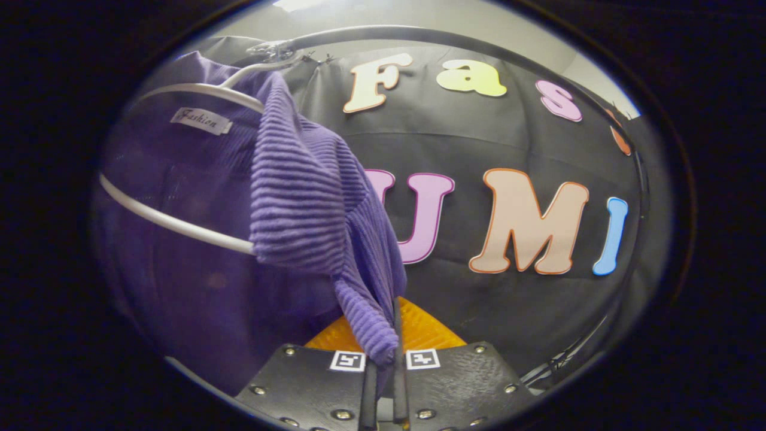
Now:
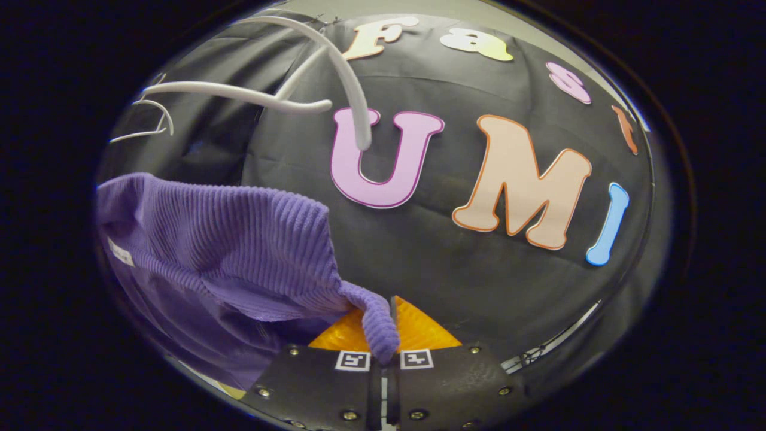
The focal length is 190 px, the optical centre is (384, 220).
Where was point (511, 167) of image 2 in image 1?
[516, 214]
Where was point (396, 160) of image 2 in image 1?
[415, 221]
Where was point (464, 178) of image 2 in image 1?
[476, 231]
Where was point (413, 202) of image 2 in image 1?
[433, 256]
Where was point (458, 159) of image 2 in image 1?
[469, 214]
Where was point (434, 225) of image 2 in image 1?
[453, 272]
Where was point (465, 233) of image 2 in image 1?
[481, 275]
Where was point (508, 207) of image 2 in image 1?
[517, 249]
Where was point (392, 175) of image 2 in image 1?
[412, 235]
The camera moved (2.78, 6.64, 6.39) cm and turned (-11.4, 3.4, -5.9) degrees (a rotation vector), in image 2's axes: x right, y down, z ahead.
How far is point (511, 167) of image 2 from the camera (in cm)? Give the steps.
Match in image 1: (516, 214)
Lens distortion: too large to triangulate
Depth ≈ 32.2 cm
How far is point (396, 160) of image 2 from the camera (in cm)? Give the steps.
Match in image 1: (415, 221)
Lens distortion: too large to triangulate
Depth ≈ 42.2 cm
